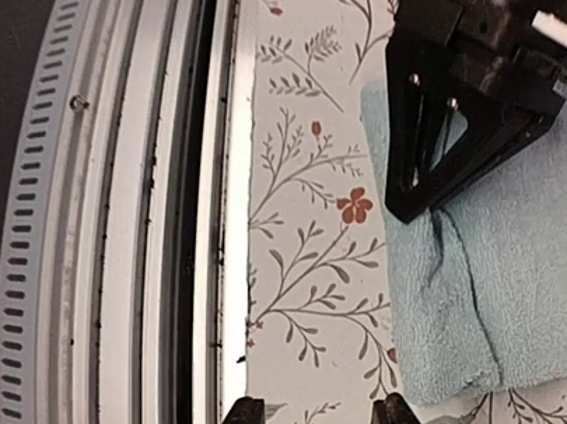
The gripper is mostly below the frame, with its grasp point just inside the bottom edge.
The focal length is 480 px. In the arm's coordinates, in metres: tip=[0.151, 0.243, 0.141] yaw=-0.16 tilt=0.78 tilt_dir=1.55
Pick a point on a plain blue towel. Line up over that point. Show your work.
Plain blue towel: at (522, 286)
Spot straight below the gripper: (356, 363)
Offset right in the picture ~ 0.084 m
Offset up in the picture ~ 0.033 m
Picture right, in the arm's axes = (cos(yaw), sin(yaw)) = (cos(-0.16), sin(-0.16)) = (0.987, -0.159)
Picture up, in the arm's axes = (-sin(yaw), cos(yaw)) = (0.159, 0.987)
Move = offset right * picture right + offset up * picture up = 0.084 * (0.987, -0.159) + 0.033 * (0.159, 0.987) = (0.088, 0.019) m
Goal = tip + move = (0.151, 0.243) + (0.088, 0.019) = (0.239, 0.262) m
Distance to move = sqrt(0.088**2 + 0.019**2) = 0.090 m
Lined up already (within 0.02 m)? 0.090 >= 0.02, so no
